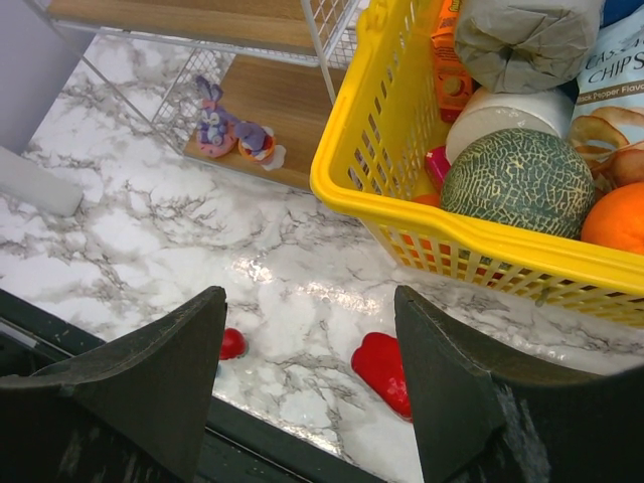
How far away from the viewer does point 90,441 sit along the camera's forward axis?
64 millimetres

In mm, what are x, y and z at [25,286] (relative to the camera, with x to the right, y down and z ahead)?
(-450, 64, 587)

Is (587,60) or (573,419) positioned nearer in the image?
(573,419)

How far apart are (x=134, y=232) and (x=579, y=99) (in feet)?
1.819

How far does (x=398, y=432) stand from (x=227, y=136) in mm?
425

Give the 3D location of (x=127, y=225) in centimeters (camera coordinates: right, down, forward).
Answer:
(-29.0, -2.6, 57.8)

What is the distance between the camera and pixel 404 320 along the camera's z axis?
0.130 metres

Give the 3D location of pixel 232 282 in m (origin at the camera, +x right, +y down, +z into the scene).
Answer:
(-0.118, 0.050, 0.508)

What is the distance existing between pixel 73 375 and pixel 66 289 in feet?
1.962

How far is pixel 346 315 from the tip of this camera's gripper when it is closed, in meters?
0.318

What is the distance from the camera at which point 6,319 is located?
576 millimetres

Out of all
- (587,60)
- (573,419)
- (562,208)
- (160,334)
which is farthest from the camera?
(587,60)

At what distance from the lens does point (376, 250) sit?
476mm

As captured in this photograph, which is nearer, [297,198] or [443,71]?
[443,71]

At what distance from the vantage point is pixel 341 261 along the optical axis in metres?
0.482

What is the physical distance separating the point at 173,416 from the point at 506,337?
39.2 centimetres

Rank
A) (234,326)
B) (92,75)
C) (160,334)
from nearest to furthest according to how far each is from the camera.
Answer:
1. (160,334)
2. (234,326)
3. (92,75)

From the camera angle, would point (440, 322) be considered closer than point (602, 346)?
Yes

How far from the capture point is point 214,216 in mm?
546

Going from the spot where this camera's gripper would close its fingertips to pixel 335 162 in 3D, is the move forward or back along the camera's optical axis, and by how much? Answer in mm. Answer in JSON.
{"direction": "forward", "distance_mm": 108}

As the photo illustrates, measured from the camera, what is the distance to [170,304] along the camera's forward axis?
1.701 ft

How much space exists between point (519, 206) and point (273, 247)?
12.16 inches

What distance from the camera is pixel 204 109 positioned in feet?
1.741

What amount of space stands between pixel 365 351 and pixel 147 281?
323mm

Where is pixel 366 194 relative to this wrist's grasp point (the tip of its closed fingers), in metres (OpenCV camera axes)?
(0.031, -0.049, 0.086)

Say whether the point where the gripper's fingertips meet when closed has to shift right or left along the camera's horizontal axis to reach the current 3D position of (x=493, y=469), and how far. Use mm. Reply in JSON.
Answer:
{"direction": "right", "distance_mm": 35}

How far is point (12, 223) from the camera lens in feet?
2.084
